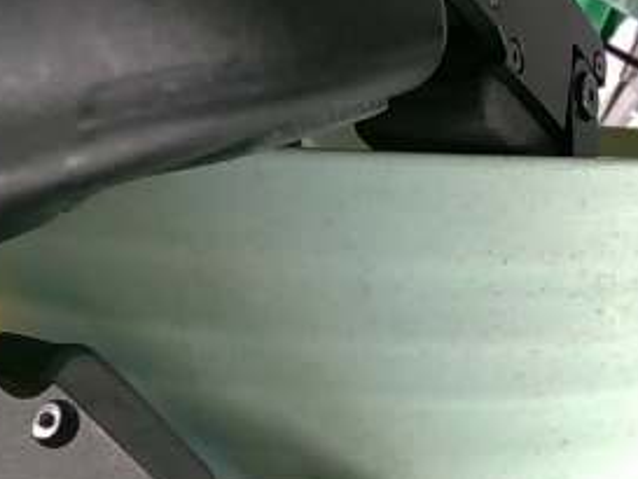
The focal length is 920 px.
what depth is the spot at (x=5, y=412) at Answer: 89 mm
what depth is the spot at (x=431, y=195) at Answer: 117 mm
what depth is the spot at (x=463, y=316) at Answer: 123 mm
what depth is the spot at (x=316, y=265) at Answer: 122 mm
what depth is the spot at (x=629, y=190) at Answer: 119 mm
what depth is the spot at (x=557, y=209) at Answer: 118 mm
